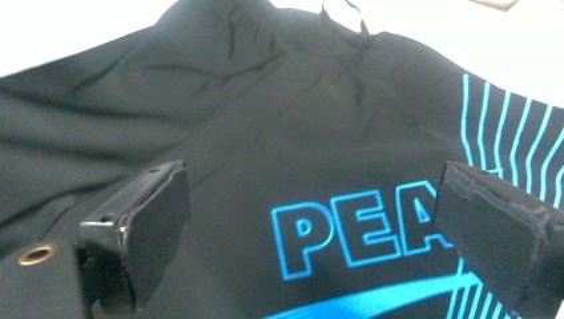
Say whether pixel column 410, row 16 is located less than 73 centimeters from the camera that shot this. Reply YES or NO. YES
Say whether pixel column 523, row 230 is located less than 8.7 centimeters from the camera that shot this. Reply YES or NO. YES
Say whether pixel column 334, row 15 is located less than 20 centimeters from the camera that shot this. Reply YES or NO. NO
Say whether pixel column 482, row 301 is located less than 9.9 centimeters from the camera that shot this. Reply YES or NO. NO
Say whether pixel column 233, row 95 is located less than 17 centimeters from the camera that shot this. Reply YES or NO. NO
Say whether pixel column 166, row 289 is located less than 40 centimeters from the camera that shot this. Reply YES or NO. YES
